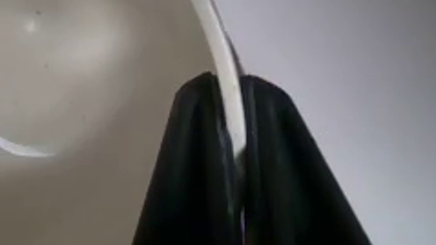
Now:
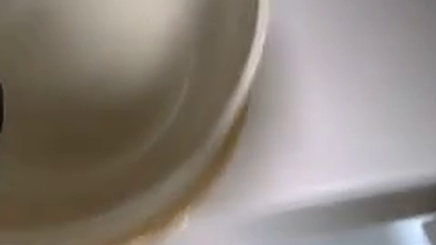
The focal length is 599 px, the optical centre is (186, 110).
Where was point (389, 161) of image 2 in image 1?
[414, 242]
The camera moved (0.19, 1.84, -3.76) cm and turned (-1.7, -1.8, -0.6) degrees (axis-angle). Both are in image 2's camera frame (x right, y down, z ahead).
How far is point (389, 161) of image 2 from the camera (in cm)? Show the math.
In image 1: (414, 242)
Lens distortion: small
With the camera's turn undone = (414, 242) rotated by (1.7, 1.8, 0.6) degrees = (433, 227)
Shift in y = 227 − 161 = 66 px
Pixels from centre = 227 − 110 = 117 px
Depth = (focal length × move down − pixels from centre × move ahead) ÷ shift = (599 × 1.84 − 117 × (-3.76)) ÷ 66 = (1102.16 − (-439.92)) ÷ 66 = 1542.08 ÷ 66 = 23.4 cm
